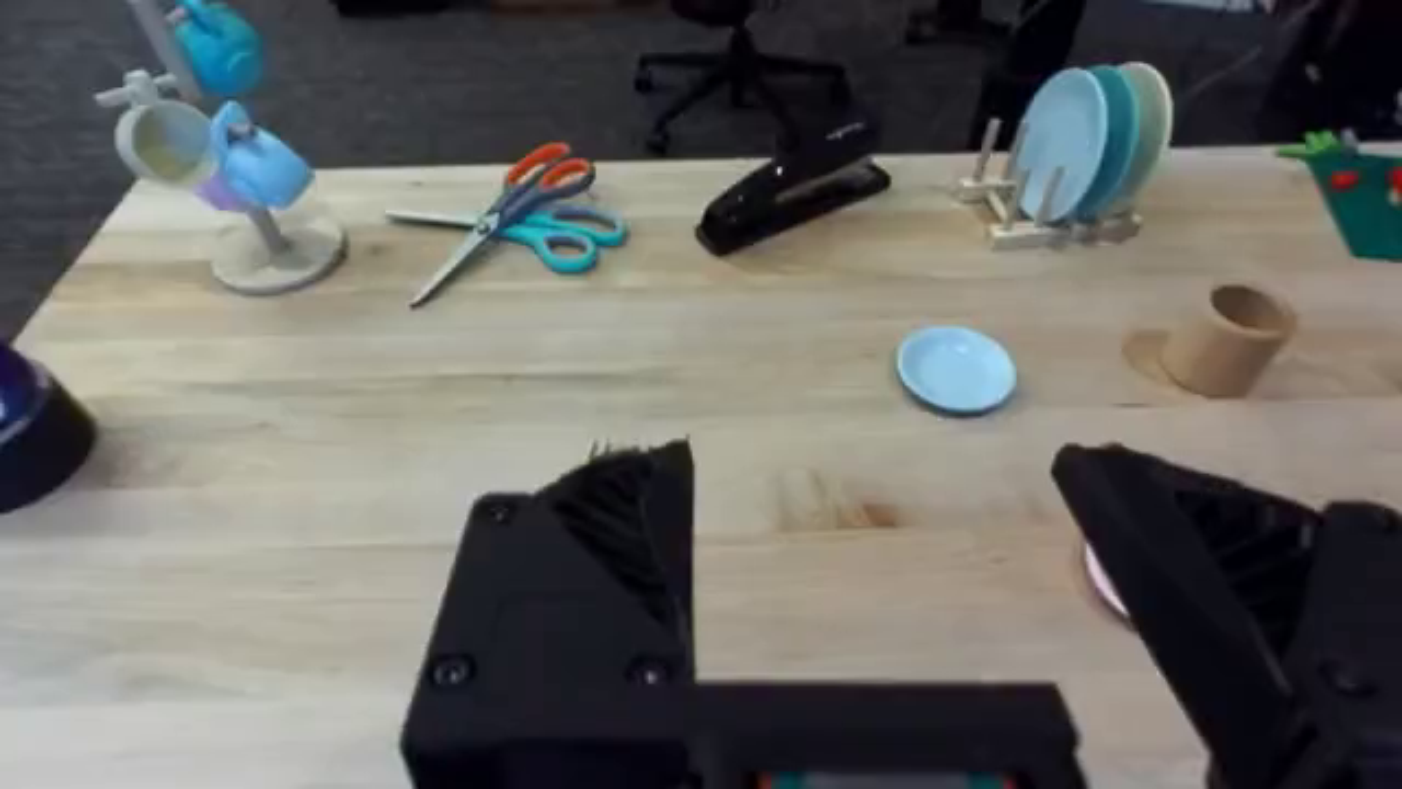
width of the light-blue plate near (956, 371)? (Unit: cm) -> 7.8
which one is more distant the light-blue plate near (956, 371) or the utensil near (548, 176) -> utensil
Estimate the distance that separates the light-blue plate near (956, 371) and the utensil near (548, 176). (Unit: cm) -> 36.5
